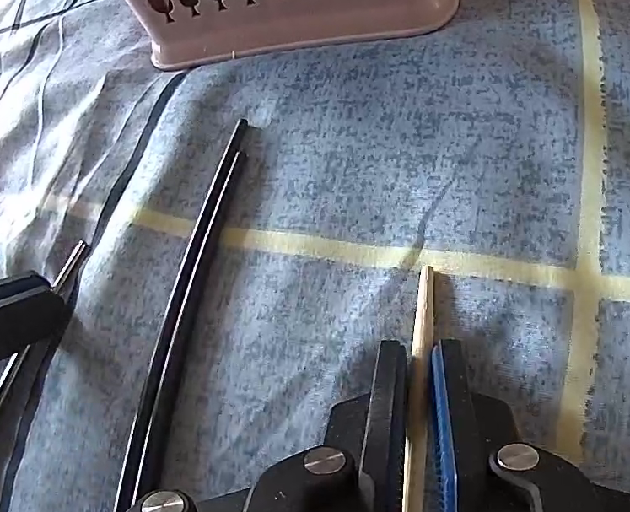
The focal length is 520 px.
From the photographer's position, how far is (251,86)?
198 mm

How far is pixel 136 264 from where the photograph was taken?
17.4cm

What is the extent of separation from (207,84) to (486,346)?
153 millimetres

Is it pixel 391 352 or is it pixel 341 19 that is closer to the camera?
pixel 391 352

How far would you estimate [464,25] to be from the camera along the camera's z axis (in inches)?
7.04

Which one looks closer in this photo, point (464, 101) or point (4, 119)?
point (464, 101)

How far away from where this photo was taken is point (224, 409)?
139 millimetres

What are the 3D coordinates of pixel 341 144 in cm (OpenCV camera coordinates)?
(0.8, -3.7, 16.9)

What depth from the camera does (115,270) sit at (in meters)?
0.17

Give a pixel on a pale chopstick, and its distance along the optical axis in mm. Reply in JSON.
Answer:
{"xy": [423, 306], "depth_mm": 130}

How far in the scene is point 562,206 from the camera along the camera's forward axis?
132 millimetres

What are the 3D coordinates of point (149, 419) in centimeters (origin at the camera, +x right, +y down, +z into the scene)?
(-5.1, 4.8, 14.5)

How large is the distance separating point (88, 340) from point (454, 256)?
0.12m

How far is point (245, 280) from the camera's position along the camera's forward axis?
0.16m

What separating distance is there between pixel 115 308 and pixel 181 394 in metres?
0.04

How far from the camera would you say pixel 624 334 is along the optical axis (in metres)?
0.11

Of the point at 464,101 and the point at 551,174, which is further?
the point at 464,101

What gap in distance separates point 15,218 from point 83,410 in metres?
0.11
